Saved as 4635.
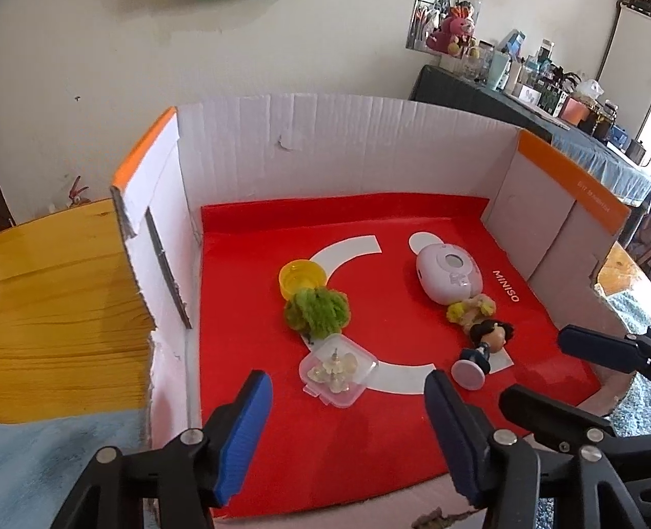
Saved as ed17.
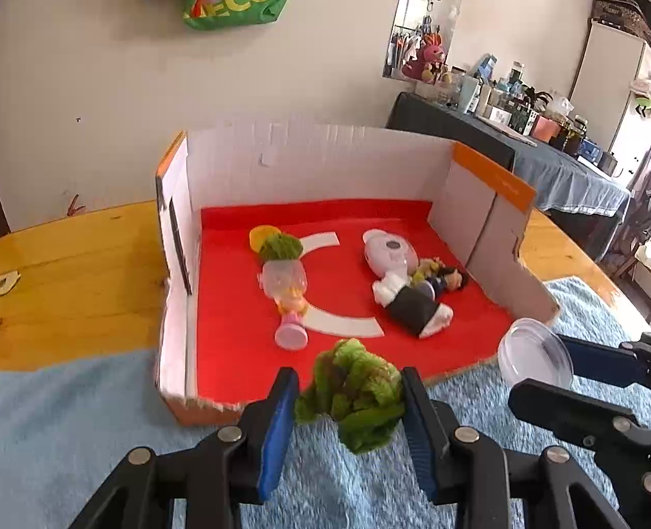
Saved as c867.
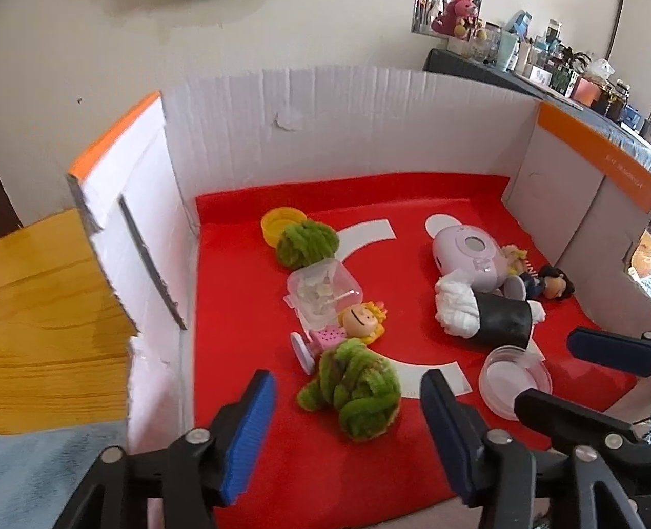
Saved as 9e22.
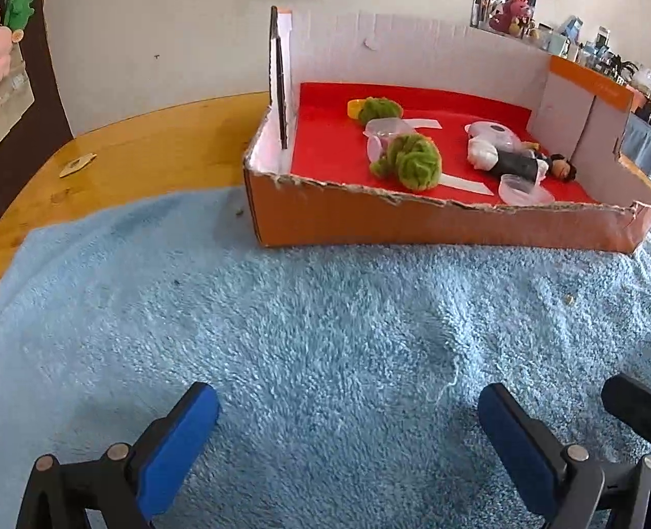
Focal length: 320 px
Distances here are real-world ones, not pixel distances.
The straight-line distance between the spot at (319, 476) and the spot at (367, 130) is 0.225 m.
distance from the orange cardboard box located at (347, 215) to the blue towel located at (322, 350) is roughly 0.058 m
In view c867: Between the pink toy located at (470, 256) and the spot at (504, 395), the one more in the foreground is the spot at (504, 395).
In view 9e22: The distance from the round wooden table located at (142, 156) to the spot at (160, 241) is 0.161 m.
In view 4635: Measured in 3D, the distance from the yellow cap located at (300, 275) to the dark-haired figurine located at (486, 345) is 0.123 m.
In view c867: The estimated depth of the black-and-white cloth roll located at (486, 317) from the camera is 0.148 m.
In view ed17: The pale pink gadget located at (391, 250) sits 0.274 m from the camera.
